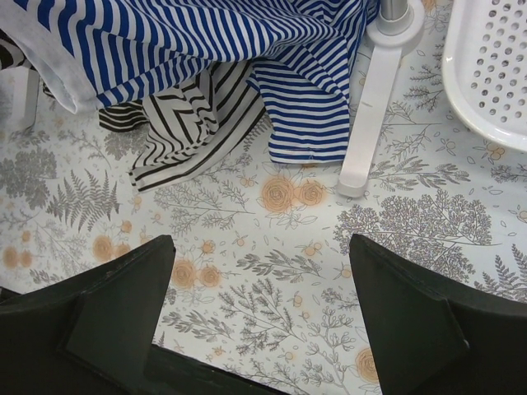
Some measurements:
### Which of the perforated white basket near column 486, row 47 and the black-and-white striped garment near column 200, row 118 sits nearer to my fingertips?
The black-and-white striped garment

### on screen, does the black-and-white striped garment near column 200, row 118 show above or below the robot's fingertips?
Above

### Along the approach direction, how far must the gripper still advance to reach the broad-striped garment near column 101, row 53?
Approximately 10.3 cm

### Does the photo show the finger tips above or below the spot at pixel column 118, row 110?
Below

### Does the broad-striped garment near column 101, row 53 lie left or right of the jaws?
Left

